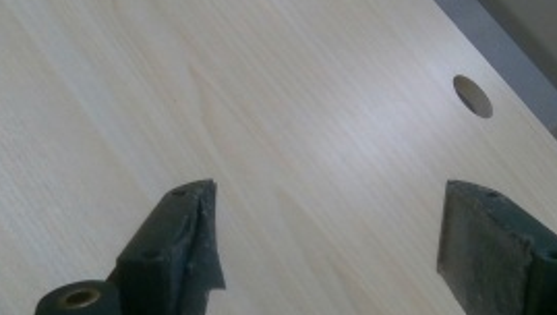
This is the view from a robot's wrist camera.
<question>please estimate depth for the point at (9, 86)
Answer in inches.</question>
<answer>The depth is 8.0 in.</answer>
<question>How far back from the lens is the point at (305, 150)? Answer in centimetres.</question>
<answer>About 27.6 cm from the camera.</answer>
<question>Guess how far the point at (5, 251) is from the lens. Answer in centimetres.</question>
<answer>16.7 cm.</answer>
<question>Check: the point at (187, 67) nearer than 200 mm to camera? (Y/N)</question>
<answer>N</answer>
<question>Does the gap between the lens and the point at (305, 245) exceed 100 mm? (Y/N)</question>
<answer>Y</answer>
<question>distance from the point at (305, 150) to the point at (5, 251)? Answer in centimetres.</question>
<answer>About 16.6 cm, straight-line.</answer>
